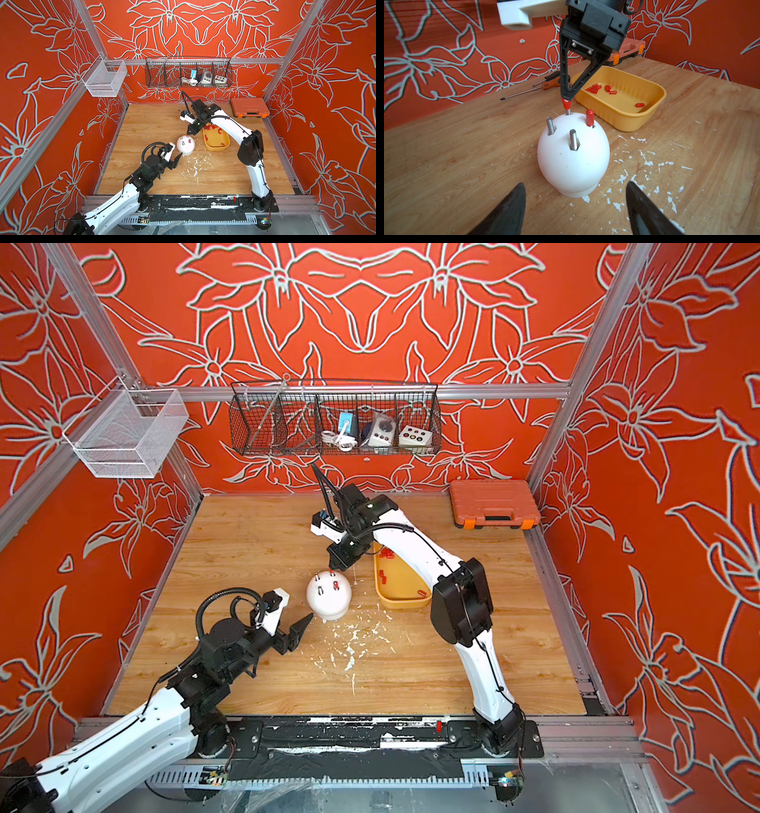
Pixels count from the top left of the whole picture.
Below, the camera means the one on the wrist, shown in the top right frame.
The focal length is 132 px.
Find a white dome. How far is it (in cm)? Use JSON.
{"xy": [572, 155], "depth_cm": 17.3}
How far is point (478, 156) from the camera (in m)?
0.299
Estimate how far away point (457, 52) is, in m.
0.418
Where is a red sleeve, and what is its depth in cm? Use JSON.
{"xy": [589, 118], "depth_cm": 19.0}
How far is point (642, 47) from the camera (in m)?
0.675
